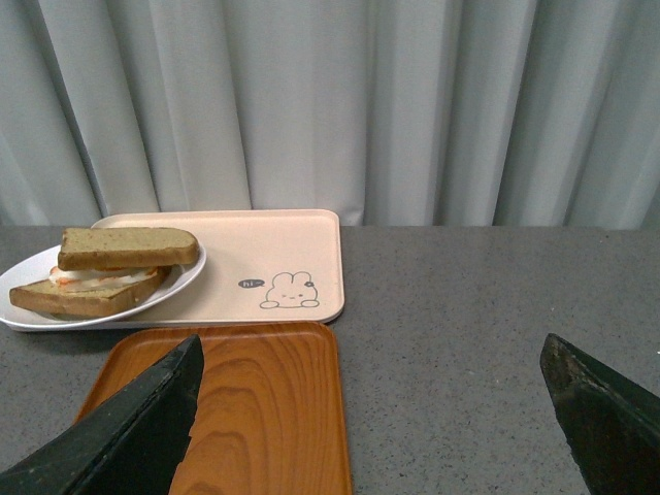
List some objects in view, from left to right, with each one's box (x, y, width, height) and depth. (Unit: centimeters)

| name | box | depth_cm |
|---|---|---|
| white plate | [0, 243, 206, 88] | 49.3 |
| gray curtain | [0, 0, 660, 229] | 60.1 |
| sandwich | [9, 227, 190, 91] | 46.5 |
| brown wooden tray | [76, 322, 276, 173] | 34.7 |

